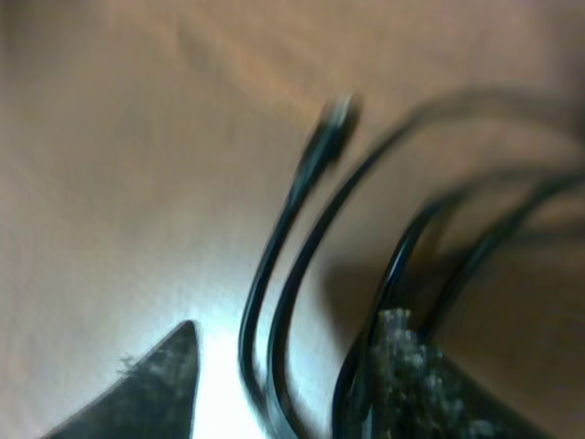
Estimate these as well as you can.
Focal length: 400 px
### Estimate the distance between the camera and the spot at pixel (87, 148). (Unit: centimetres) Roughly is fine.
17

### Estimate the distance between the camera and the spot at pixel (0, 27). (Unit: centimetres) Roughly is fine.
19

### Estimate the distance between the camera and the spot at pixel (566, 284). (Unit: centimetres) Roughly is fine.
12

### Estimate the distance between the camera and the spot at pixel (305, 384). (Unit: centimetres) Roughly is fine.
13

### Estimate the distance between the camera and the spot at pixel (183, 164). (Unit: centimetres) Roughly is fine.
16

### Estimate the distance between the camera and the spot at pixel (350, 93). (Unit: centimetres) Roughly is fine.
14

### Is it more than 30 cm from the camera to the spot at pixel (107, 195)? (yes/no)
no

